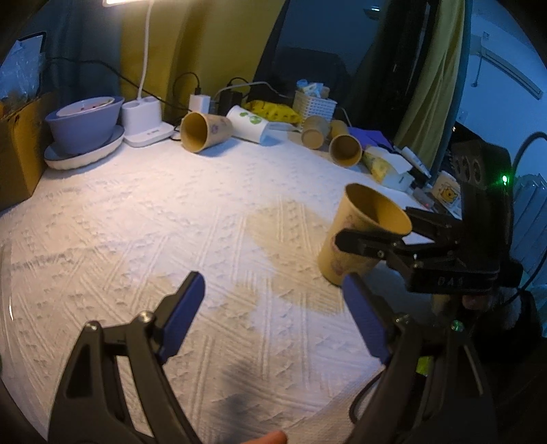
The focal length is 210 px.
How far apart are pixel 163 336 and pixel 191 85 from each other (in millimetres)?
475

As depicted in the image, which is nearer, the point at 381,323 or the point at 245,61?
the point at 381,323

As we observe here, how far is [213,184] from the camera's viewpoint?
0.906 ft

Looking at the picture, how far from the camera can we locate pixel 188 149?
333 millimetres

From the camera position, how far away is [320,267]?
0.205 m

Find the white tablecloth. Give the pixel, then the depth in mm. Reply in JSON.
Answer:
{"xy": [171, 222], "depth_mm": 204}

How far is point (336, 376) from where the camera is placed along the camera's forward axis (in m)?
0.124

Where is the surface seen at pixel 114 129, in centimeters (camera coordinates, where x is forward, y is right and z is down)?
(27.9, -29.3, -17.1)

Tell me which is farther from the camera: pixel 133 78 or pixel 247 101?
pixel 247 101

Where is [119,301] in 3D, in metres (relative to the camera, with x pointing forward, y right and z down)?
(0.124, -0.121, 0.063)

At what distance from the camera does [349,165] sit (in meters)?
0.429

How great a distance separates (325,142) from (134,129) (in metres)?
0.462

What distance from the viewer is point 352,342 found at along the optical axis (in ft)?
0.495

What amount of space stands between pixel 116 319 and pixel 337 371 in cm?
17.5

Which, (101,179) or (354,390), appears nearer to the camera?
(354,390)

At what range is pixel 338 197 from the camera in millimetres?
329

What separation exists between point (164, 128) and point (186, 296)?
394 mm

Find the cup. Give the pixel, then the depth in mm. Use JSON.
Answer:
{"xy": [348, 218], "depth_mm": 155}

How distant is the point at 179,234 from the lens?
0.195 metres
